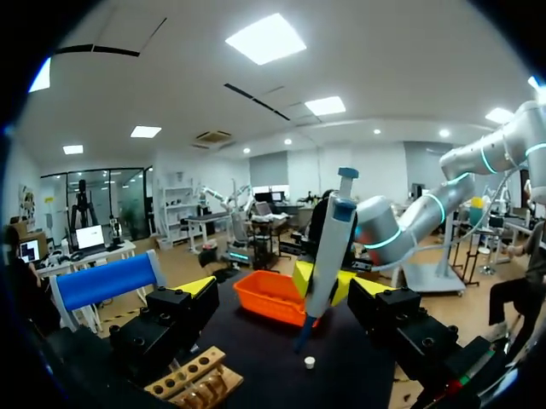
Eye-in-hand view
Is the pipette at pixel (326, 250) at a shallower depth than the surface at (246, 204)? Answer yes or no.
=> Yes.
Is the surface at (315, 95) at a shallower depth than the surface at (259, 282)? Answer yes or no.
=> No.
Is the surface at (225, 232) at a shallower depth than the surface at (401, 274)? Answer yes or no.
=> No.
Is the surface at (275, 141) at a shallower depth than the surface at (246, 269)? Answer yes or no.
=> No.
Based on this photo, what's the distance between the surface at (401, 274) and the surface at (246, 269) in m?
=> 2.26
